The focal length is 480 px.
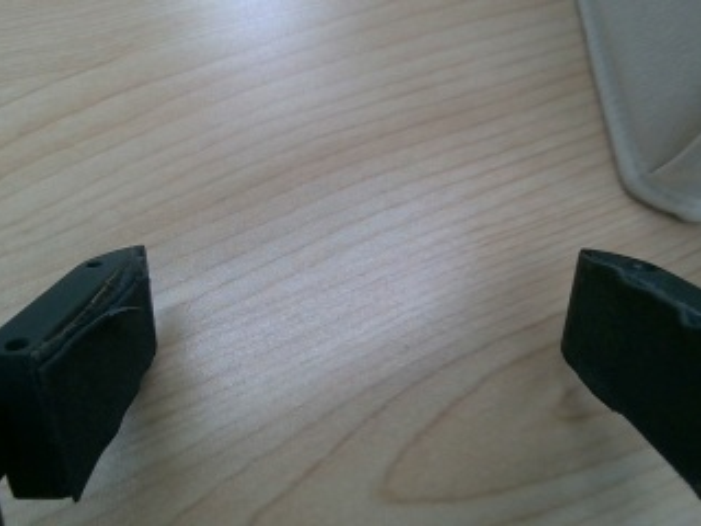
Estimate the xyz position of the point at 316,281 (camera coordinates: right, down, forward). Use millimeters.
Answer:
(-8, 4, 109)

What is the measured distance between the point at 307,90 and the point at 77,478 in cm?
10.8

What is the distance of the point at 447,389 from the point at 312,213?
5.1cm

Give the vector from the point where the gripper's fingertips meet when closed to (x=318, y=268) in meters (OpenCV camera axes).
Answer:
(-0.008, -0.001, -0.002)

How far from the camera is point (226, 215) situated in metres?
0.11

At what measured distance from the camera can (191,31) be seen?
13.8 centimetres

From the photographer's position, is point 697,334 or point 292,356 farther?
point 292,356

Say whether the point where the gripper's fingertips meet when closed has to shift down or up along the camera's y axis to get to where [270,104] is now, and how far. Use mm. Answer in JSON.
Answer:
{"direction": "up", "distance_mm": 46}

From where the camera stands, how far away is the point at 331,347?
0.337ft

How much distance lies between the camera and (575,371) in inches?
4.00

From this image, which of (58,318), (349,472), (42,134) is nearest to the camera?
(58,318)

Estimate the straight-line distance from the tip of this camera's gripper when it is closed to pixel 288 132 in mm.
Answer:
43

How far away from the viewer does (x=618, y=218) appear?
0.405ft

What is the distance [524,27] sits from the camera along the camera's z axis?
0.494ft

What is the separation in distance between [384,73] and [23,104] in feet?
0.33

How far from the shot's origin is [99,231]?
0.356 feet

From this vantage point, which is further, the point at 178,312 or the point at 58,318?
the point at 178,312

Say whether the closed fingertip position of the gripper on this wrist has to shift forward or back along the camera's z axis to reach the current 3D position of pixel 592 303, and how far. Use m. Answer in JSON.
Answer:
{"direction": "back", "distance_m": 0.027}

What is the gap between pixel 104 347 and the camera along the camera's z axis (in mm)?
69

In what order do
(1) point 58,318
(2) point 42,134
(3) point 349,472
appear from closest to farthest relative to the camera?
(1) point 58,318 < (3) point 349,472 < (2) point 42,134

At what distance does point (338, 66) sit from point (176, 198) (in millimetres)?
61

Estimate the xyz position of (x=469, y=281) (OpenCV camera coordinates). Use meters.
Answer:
(0.027, 0.004, 0.112)

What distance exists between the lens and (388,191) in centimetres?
12.0

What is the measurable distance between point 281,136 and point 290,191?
0.02 metres

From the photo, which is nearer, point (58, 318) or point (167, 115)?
point (58, 318)

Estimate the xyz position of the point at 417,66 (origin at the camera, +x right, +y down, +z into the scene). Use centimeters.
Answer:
(1.9, -5.7, 14.0)

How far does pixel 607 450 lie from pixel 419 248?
2.21 inches
